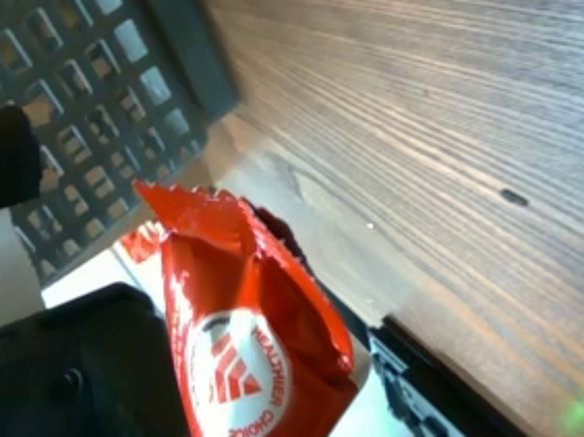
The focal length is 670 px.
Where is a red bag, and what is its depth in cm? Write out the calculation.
Location: (266, 359)
Opposite edges: (180, 388), (357, 354)
Span in the image = sqrt((357 - 180)**2 + (388 - 354)**2) = 180 px
Physical span ~ 2.0 cm
Depth = focal length * physical span / span in the image = 670 * 2.0 / 180 = 7.4 cm
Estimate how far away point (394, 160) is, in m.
0.321
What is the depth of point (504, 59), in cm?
20.2
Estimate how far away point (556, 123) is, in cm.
19.9
